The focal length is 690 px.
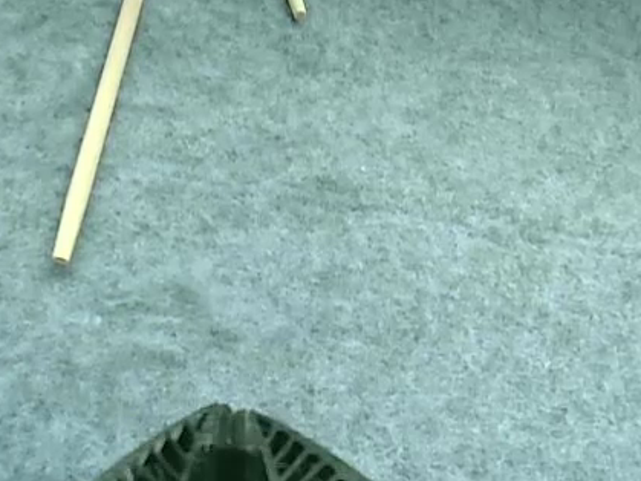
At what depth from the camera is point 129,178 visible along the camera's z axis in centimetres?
20.1

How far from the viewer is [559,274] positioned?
0.758 ft

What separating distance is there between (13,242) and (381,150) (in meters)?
0.120

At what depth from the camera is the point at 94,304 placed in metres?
0.181

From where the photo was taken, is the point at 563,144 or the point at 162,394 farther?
the point at 563,144

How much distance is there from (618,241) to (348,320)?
105 mm

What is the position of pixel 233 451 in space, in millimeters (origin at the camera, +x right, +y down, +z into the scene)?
(-14, 34, 109)

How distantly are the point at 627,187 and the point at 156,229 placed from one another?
169 mm

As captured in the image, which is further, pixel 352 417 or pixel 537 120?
pixel 537 120

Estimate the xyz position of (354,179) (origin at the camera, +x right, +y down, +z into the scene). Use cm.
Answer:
(1.1, -1.9, 22.6)

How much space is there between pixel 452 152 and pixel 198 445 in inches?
6.39

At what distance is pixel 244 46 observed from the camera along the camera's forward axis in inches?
9.34

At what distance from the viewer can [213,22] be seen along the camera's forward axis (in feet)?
0.782

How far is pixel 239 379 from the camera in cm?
18.4

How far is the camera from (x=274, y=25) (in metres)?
0.246

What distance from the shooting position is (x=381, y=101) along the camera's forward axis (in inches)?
9.65

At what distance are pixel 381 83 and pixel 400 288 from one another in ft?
0.259

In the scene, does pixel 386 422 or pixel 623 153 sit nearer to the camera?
pixel 386 422

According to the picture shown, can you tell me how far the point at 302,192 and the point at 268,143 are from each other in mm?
20

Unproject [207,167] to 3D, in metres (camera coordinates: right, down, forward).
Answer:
(-0.035, -0.022, 0.211)

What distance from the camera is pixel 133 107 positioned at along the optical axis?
8.36 inches
